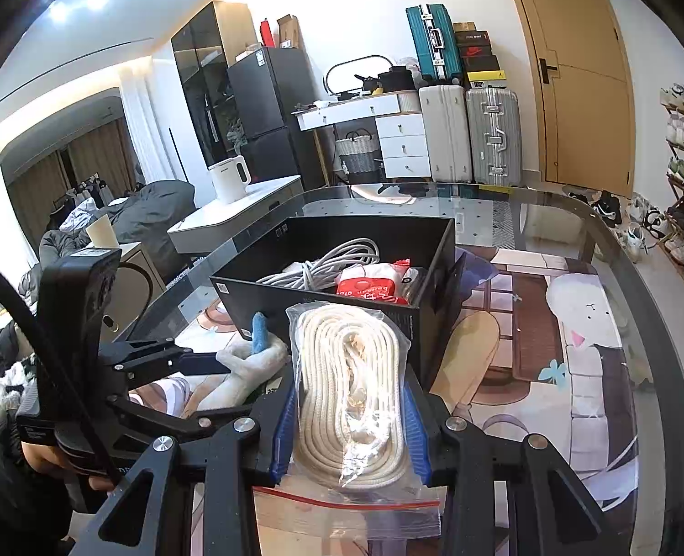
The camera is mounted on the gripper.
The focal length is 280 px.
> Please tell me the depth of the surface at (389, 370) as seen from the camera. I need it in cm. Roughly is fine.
approx. 10cm
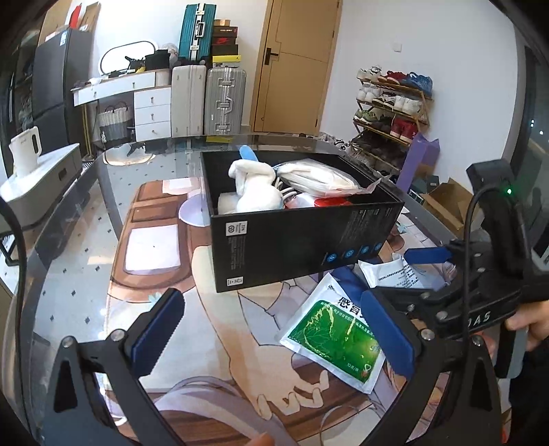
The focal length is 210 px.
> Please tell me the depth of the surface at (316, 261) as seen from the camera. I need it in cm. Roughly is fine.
approx. 18cm
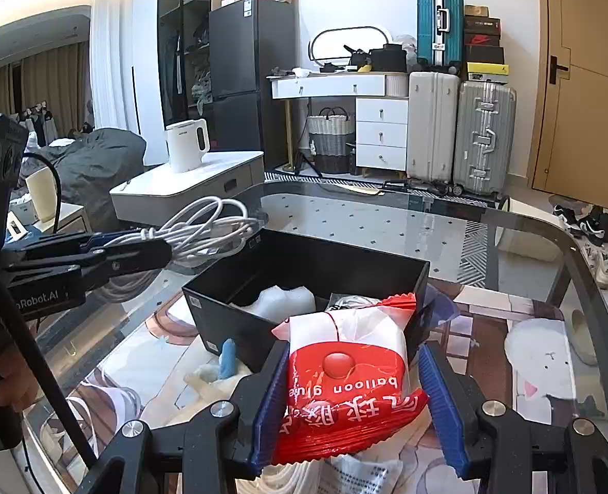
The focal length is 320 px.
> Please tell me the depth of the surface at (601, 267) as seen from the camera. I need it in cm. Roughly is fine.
approx. 85cm
